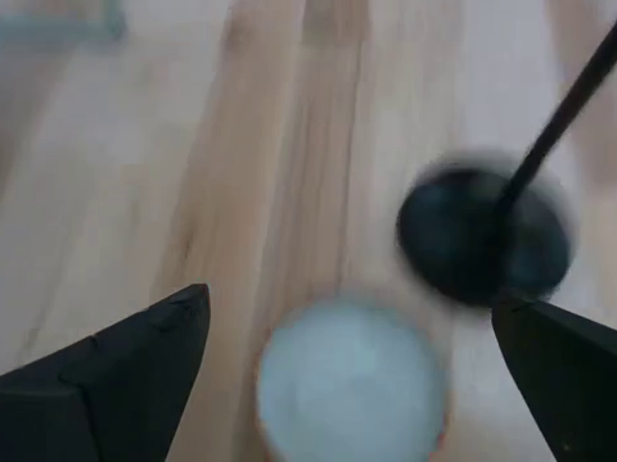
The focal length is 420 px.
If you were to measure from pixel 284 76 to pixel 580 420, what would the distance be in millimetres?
196

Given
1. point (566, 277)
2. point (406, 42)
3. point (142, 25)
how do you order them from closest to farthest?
point (566, 277) → point (406, 42) → point (142, 25)

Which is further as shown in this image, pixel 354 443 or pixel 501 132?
pixel 501 132

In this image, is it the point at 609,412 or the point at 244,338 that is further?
the point at 244,338

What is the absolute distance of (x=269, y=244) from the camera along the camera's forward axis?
7.05 inches

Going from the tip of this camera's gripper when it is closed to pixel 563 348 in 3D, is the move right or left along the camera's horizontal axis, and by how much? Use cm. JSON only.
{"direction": "right", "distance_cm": 3.7}

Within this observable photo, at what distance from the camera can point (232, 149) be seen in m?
0.202

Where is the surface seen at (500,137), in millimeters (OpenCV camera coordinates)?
(89, -43, 191)

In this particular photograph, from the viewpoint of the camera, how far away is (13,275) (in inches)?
7.28

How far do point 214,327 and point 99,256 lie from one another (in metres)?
0.064

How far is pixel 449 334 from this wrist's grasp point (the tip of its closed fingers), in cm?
6.6

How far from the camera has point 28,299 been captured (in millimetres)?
179

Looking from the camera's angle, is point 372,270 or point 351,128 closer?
point 372,270

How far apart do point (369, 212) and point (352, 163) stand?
2.6cm

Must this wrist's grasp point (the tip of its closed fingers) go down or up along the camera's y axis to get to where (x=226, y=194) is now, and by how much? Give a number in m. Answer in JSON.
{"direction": "up", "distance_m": 0.036}

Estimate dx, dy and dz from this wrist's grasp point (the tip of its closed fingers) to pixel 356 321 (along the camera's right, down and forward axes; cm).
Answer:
(0.3, 0.9, 2.0)

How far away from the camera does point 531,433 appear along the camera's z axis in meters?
0.140

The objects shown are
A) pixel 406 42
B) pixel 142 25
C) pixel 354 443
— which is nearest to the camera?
pixel 354 443

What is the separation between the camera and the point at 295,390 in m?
0.122

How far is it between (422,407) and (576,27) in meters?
0.214

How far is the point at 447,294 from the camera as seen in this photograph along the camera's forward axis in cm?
15.4

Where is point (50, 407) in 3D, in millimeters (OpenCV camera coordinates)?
(-32, 22, 52)

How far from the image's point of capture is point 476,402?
145 mm

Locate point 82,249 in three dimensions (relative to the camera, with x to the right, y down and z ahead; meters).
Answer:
(-0.101, 0.008, 0.187)

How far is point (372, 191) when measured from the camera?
0.185 m

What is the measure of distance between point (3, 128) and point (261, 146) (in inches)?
5.63

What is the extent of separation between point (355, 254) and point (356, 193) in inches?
1.16
